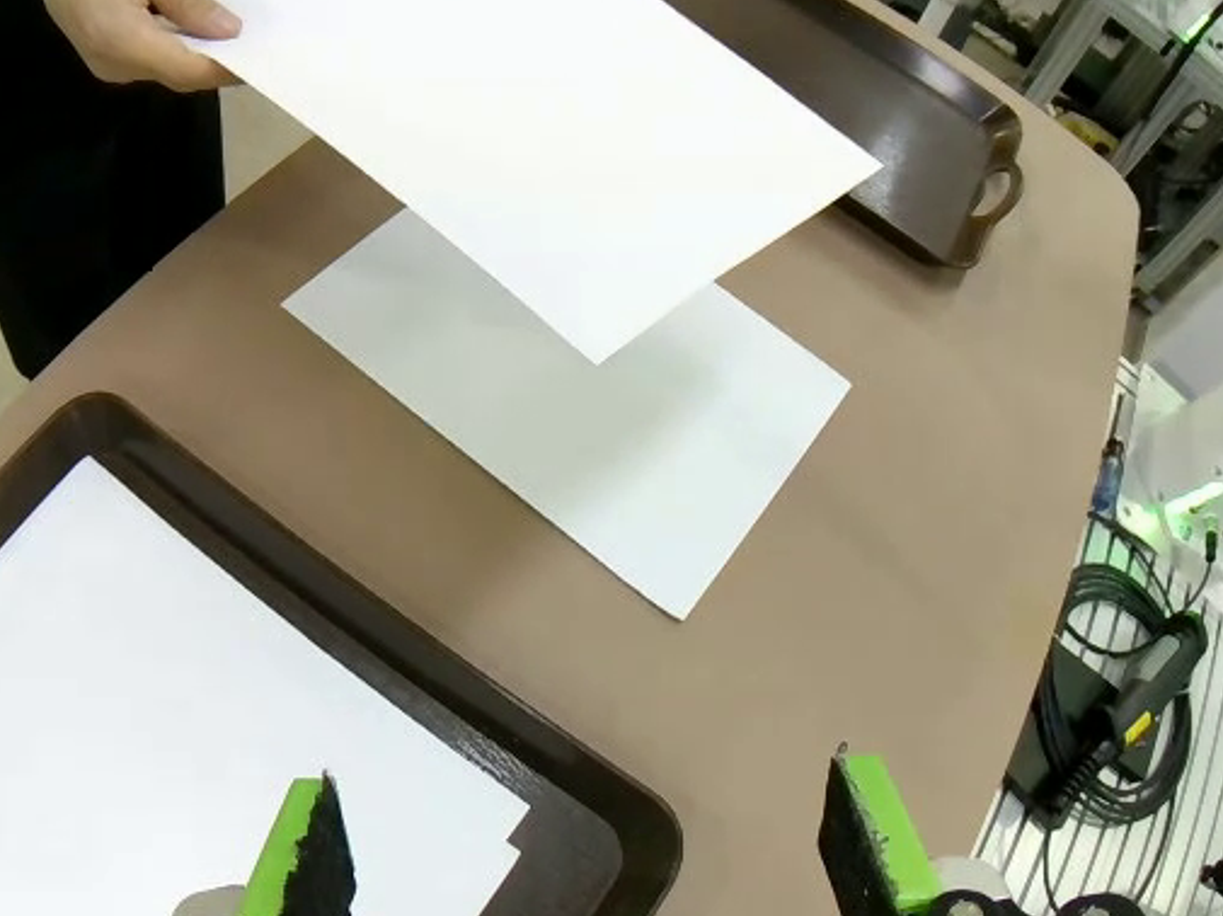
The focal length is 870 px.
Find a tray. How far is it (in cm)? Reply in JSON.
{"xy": [596, 842], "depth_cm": 41.0}
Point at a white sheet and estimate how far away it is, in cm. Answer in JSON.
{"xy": [85, 747], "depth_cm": 37.8}
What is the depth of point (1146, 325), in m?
1.972
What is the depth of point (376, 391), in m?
0.481
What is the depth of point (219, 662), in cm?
40.7
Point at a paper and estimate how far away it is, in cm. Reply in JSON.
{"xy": [650, 454], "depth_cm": 50.0}
